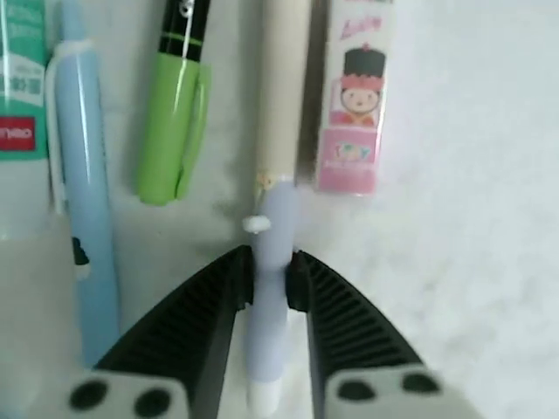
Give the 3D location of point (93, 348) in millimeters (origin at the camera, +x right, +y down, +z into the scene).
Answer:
(-73, 57, 158)

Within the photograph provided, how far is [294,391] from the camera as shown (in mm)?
172

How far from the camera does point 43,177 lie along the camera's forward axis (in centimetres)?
14.9

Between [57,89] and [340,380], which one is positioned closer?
[340,380]

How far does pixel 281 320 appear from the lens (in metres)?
0.15

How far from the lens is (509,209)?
0.15 metres

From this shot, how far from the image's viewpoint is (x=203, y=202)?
156 mm

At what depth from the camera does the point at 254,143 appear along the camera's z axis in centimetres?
15.0

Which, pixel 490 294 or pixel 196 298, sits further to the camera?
pixel 490 294

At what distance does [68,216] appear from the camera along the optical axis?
0.517ft

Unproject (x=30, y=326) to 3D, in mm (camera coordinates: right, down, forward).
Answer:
(-104, 52, 168)

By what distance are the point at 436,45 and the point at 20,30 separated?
0.14 metres

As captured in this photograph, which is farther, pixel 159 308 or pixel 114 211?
pixel 114 211

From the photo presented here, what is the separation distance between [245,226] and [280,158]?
0.03 meters

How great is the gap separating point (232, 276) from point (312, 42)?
0.09 meters

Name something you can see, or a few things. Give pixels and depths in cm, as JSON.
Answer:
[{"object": "eraser", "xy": [354, 97], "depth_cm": 13.1}, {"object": "glue stick", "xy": [22, 114], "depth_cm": 13.7}, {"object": "blue pen", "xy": [83, 175], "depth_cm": 14.5}, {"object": "cream pen", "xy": [284, 105], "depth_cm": 13.5}, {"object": "green marker", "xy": [175, 131], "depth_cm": 14.0}]

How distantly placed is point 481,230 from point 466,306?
3.1cm

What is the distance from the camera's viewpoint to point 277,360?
158mm
